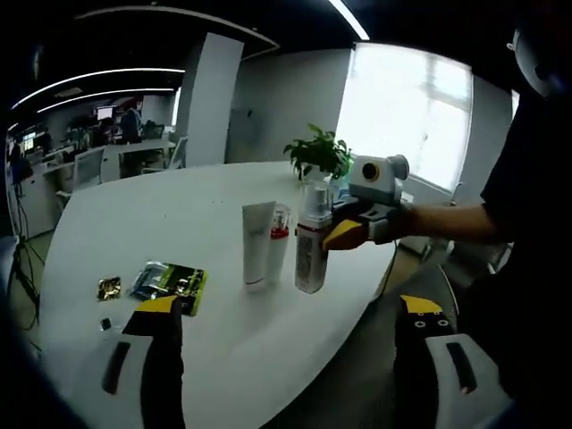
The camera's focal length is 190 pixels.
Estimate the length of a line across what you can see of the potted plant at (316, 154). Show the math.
Actual span: about 32.4 cm
Edge pixels: (302, 139), (338, 178)
Apparent span = sqrt((338 - 302)^2 + (178 - 139)^2) = 53 px
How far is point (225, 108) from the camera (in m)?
2.648
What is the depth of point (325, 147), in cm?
101.0
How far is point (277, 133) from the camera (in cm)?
296.8
